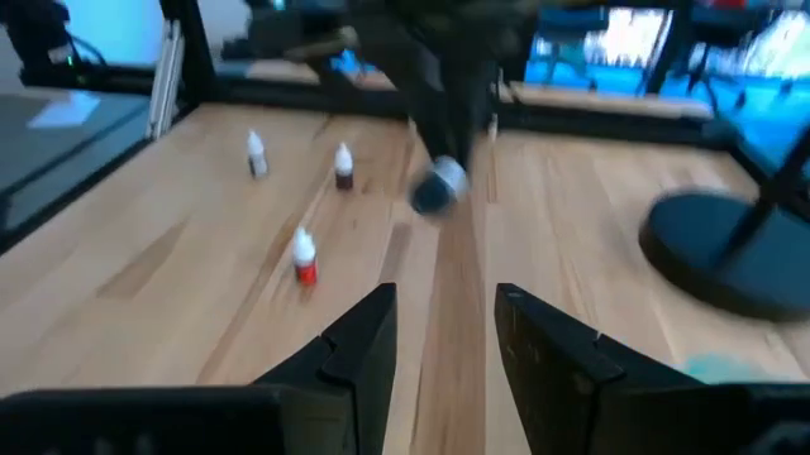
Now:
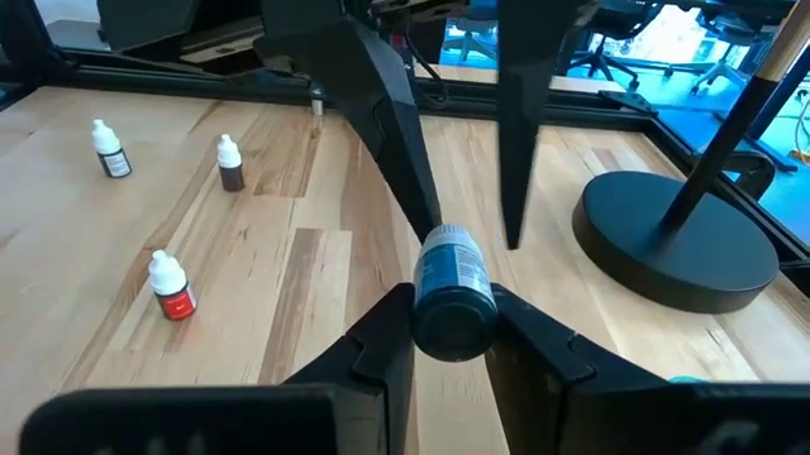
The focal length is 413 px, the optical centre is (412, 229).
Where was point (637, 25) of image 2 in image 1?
[747, 36]
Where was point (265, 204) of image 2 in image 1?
[369, 202]
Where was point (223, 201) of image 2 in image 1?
[337, 198]
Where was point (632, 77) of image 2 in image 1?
[737, 93]
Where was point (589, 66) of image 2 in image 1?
[688, 80]
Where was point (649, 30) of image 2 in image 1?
[768, 40]
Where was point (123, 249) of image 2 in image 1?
[266, 230]
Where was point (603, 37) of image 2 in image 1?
[706, 49]
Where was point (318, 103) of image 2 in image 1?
[411, 119]
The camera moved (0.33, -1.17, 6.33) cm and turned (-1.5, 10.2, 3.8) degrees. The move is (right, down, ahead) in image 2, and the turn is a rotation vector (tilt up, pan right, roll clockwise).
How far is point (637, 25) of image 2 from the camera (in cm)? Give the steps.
In image 1: (747, 36)
Lens distortion: small
With the camera's turn undone = (747, 36) rotated by (1.5, -10.2, -3.8) degrees = (631, 28)
Parallax in x = 631 - 637 = -6 px, too small to triangulate
Depth by eye ~ 292.3 cm
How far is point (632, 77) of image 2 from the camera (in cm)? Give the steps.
In image 1: (737, 93)
Lens distortion: small
With the camera's turn undone = (737, 93) rotated by (1.5, -10.2, -3.8) degrees = (625, 80)
Parallax in x = 625 - 632 = -7 px, too small to triangulate
Depth by eye ~ 335.1 cm
